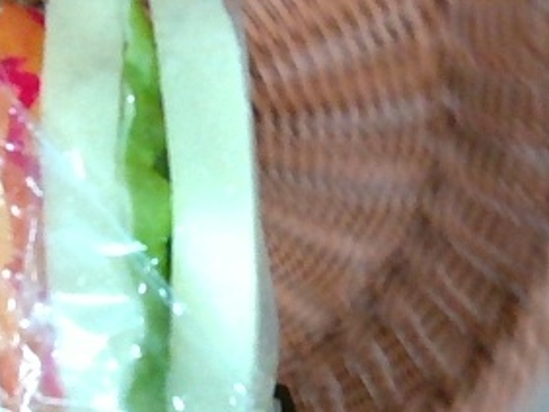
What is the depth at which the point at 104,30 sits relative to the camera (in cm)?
11.1

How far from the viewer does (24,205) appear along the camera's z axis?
4.12 inches

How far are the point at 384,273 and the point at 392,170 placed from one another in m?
0.038

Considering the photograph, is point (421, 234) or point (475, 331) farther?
point (421, 234)

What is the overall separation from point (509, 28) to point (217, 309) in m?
0.124

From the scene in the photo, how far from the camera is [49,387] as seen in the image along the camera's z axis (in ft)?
0.328

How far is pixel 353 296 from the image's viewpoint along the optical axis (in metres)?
0.263

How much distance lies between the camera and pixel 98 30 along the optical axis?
0.111 metres

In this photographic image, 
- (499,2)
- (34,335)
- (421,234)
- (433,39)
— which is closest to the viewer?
(34,335)

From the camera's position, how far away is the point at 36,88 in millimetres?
108

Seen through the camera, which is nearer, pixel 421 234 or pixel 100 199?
pixel 100 199

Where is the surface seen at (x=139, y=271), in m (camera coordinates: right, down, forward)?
(-0.019, 0.009, 0.105)

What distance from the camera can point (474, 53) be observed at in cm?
21.0

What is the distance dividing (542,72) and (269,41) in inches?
2.86

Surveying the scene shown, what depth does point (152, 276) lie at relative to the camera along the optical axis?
4.15 inches

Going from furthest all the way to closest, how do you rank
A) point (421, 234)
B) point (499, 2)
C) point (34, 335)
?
point (421, 234) > point (499, 2) > point (34, 335)

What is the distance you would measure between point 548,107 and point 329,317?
110 millimetres

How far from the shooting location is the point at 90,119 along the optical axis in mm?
107

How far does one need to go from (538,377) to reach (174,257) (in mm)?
147

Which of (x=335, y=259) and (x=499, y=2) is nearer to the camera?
(x=499, y=2)

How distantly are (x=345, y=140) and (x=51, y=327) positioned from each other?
146mm

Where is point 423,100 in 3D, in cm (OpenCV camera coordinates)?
(4.3, -3.1, 22.6)

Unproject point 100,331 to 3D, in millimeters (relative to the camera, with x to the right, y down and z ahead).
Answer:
(-24, 17, 102)
